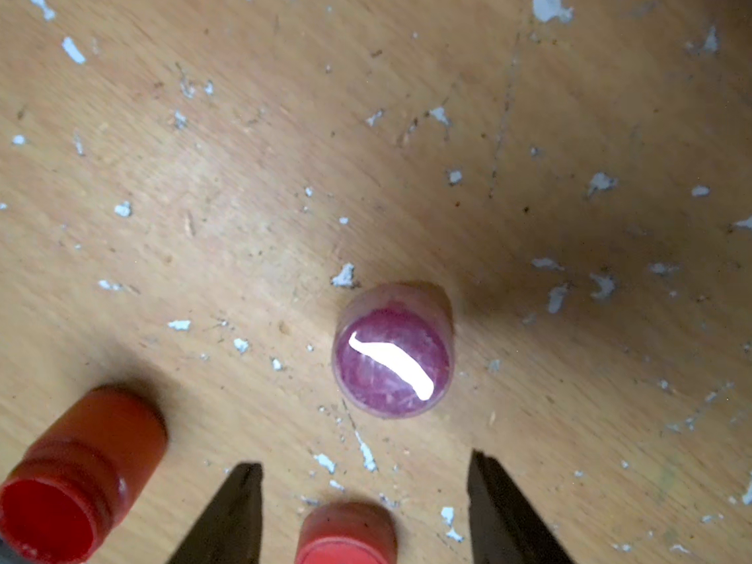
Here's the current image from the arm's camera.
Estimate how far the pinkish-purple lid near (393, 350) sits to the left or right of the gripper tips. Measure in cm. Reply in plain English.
That's 1 centimetre right.
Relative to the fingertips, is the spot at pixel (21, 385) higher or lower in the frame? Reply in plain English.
In the frame, the spot at pixel (21, 385) appears higher than the fingertips.
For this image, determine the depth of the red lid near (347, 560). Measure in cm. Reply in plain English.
The red lid near (347, 560) sits about 14 centimetres away.
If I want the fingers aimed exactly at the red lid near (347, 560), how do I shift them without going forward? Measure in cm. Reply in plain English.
Adjust 0 centimetres left and 6 centimetres down.
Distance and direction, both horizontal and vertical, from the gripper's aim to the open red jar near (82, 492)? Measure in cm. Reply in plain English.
The move is 7 centimetres left and 2 centimetres down.
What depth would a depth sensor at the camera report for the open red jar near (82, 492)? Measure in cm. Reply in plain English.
About 12 centimetres.
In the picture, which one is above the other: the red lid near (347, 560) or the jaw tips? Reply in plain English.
The jaw tips appear above the red lid near (347, 560) in the picture.
